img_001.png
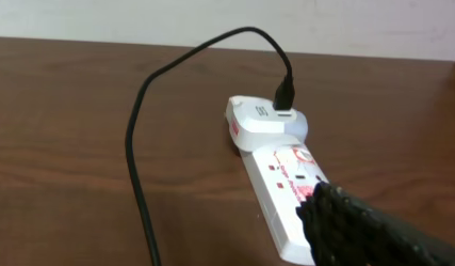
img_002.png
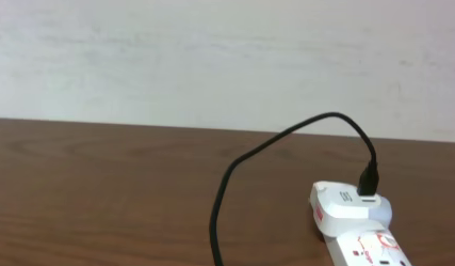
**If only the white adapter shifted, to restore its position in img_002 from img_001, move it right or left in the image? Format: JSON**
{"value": "right"}

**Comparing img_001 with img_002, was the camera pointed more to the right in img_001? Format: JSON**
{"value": "yes"}

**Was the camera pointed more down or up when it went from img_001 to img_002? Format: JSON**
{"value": "up"}

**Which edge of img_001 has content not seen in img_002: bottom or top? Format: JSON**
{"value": "bottom"}

